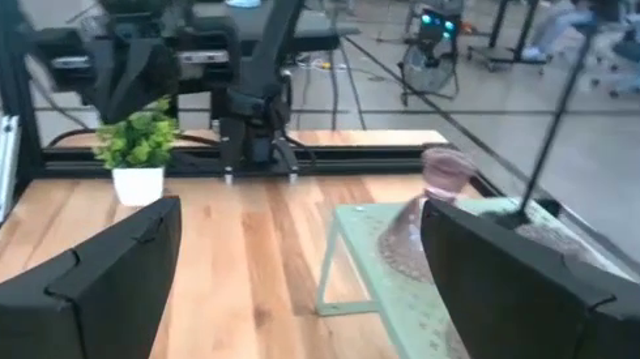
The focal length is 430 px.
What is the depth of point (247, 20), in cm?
111.9
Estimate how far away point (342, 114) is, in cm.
312.5
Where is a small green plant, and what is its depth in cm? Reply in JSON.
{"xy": [136, 140], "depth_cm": 56.0}
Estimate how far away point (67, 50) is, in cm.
35.6
